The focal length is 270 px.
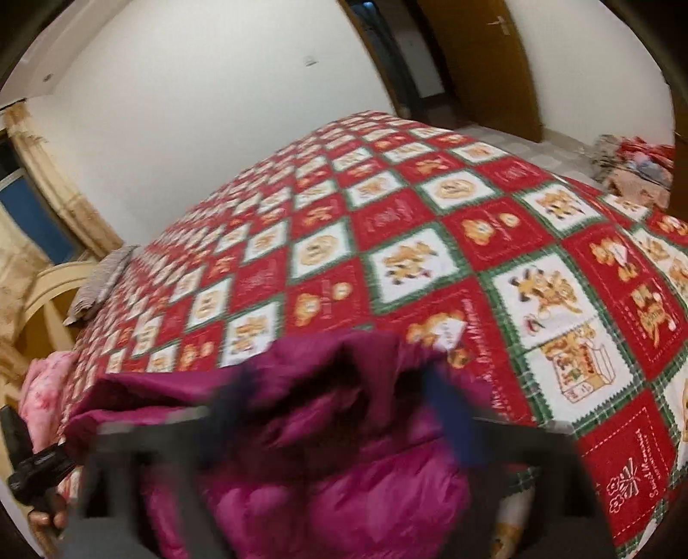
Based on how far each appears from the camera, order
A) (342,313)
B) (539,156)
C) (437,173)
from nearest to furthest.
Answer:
(342,313), (437,173), (539,156)

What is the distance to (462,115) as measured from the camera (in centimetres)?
211.8

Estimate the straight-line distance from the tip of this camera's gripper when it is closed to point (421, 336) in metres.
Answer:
0.101

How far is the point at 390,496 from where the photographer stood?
0.391 ft

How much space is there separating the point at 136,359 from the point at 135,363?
0.42 inches

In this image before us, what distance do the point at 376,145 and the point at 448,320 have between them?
501 mm

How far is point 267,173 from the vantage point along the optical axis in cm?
82.2

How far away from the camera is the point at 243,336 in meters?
0.308

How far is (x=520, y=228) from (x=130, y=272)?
1496 millimetres

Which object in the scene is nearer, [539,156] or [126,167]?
[539,156]

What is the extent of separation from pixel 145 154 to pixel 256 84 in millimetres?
974

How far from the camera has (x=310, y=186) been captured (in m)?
0.532

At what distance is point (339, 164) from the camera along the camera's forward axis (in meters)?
0.545

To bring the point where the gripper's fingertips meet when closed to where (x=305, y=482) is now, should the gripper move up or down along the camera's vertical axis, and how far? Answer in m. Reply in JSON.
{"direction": "down", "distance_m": 0.090}

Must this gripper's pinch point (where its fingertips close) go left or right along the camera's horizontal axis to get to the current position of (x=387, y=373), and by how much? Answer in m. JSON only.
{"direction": "right", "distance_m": 0.024}

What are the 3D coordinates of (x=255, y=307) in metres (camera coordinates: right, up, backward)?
(-0.105, -0.017, -0.334)

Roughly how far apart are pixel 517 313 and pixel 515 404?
0.244ft

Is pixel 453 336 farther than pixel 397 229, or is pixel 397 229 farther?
pixel 397 229

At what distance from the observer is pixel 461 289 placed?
21.5cm

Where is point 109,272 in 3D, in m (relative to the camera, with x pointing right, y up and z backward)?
(-1.297, 0.128, -1.102)

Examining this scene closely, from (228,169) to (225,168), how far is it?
2.3 centimetres

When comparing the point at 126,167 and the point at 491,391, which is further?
the point at 126,167

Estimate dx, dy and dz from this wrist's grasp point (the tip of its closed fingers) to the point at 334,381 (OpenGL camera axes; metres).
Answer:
(-0.002, -0.008, -0.003)

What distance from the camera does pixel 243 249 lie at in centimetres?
47.3

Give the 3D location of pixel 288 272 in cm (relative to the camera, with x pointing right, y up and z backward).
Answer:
(-6.4, 3.0, -34.9)

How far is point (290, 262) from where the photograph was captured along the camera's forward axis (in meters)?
0.365

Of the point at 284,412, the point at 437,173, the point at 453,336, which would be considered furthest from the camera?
the point at 437,173
